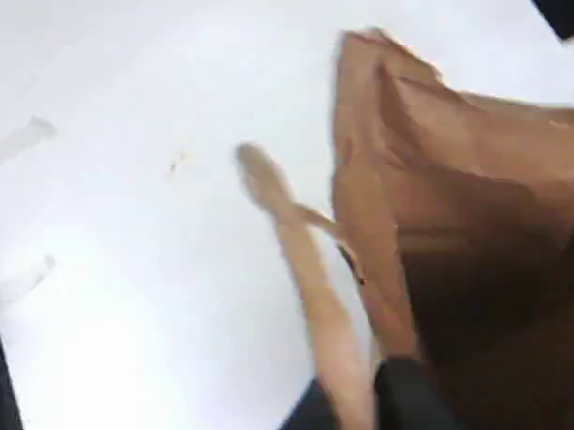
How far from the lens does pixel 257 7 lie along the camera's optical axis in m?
0.63

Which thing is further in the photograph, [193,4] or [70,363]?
[193,4]

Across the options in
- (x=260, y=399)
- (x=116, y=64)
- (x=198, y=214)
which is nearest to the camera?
(x=260, y=399)

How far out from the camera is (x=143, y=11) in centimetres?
66.4

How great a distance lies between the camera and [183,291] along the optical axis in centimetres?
53.9

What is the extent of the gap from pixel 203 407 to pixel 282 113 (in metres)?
0.20

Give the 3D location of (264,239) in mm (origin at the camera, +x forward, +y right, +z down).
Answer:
(540, -14, 15)

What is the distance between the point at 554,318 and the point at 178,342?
0.23 m

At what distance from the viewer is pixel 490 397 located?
409 millimetres

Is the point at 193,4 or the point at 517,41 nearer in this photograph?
the point at 517,41

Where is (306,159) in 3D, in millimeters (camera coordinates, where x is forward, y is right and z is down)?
(559, 13, -36)

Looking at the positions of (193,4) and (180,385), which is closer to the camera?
(180,385)

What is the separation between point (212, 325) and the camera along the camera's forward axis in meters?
0.52

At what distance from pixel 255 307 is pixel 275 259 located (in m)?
0.03

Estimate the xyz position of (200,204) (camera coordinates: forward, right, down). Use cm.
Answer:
(56.6, -5.6, -0.7)

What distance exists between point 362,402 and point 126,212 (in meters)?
0.49

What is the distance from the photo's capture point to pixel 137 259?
55.9cm

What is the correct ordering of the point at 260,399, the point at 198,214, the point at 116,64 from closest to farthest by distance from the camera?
1. the point at 260,399
2. the point at 198,214
3. the point at 116,64

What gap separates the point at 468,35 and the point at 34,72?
0.33 metres

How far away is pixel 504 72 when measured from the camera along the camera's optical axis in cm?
54.6

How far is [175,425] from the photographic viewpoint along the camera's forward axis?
498 millimetres

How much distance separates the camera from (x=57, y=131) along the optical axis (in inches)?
24.81

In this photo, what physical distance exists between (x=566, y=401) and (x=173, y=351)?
23.4cm
